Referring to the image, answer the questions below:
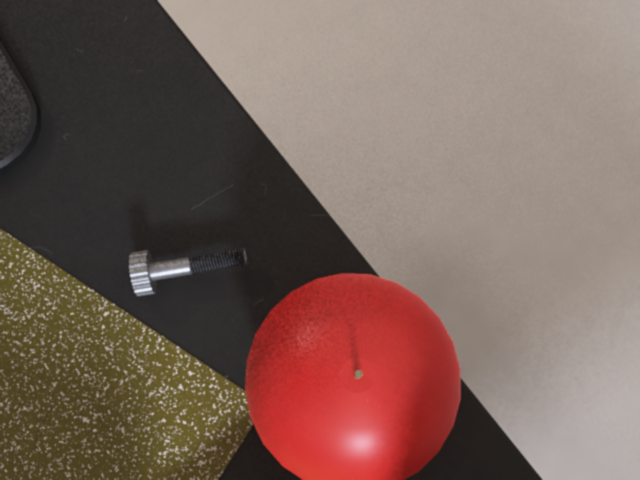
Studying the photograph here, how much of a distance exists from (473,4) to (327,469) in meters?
1.183

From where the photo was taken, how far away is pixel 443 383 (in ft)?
0.877

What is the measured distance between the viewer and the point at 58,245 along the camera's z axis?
344mm

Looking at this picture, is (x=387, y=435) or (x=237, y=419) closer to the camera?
(x=387, y=435)

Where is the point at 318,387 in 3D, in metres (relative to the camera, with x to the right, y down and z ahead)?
(-0.001, 0.050, 0.257)

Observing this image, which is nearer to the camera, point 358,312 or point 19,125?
point 358,312

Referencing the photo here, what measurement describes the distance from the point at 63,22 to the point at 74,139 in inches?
2.38

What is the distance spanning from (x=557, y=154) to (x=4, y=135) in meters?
1.055

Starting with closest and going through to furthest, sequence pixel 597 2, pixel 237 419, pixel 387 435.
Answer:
1. pixel 387 435
2. pixel 237 419
3. pixel 597 2

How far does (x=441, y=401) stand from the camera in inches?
10.48

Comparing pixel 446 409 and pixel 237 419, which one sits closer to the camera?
pixel 446 409

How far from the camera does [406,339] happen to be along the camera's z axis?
26.4 cm

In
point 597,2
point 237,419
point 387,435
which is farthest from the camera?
point 597,2

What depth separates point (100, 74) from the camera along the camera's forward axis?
36.2cm

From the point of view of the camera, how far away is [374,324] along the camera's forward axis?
0.864 ft

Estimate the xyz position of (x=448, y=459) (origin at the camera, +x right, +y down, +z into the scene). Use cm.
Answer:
(5.5, 9.3, 32.3)

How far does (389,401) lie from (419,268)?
3.152 feet

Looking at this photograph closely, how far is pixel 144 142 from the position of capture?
0.355 metres

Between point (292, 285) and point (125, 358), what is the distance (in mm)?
79

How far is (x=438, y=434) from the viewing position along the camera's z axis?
270mm

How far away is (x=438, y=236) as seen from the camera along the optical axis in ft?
3.999

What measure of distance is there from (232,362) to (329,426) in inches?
3.43

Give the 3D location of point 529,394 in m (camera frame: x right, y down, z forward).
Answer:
(0.320, 0.236, 1.164)
